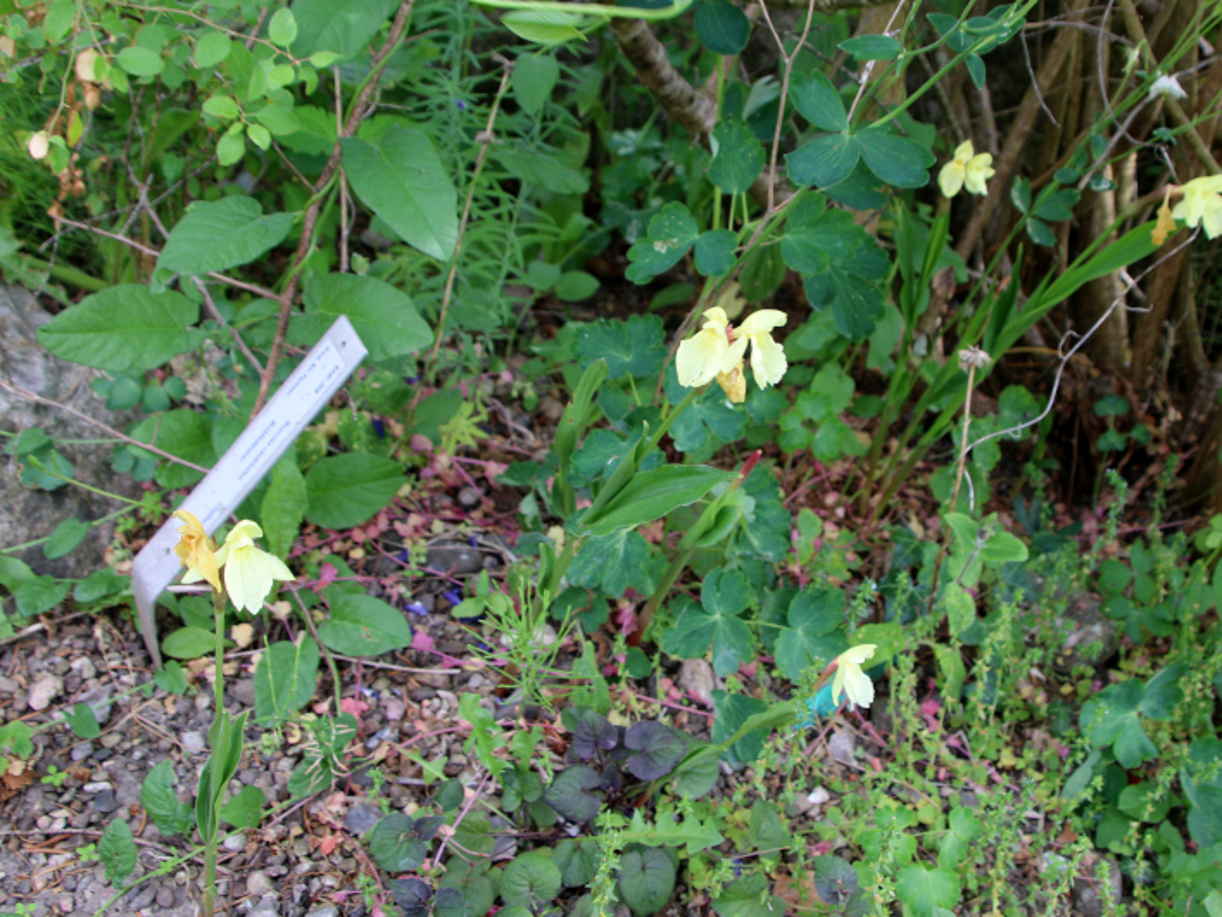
i need the depth for the broad oval leaf at [123, 328]
Somewhere near 549 millimetres.
depth of the metal label stake
I'd estimate 510 millimetres.
Between the surface at [228, 686] and the metal label stake at [245, 467], how far is it?
roughly 119 millimetres
Who's farther from the camera here, the surface at [1098, 603] or the surface at [113, 650]?
That's the surface at [1098, 603].
